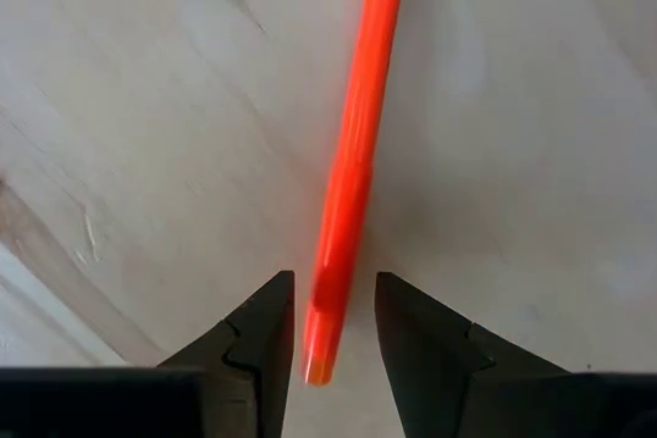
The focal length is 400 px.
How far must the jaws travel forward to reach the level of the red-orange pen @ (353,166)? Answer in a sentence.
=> Moving straight along its axis, the tool tip reaches the level of the red-orange pen @ (353,166) after 0.3 inches.
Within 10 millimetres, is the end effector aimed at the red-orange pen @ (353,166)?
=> No.
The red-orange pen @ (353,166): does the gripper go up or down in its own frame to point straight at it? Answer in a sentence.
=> For pointing at the red-orange pen @ (353,166), the required vertical shift in the gripper frame is up.
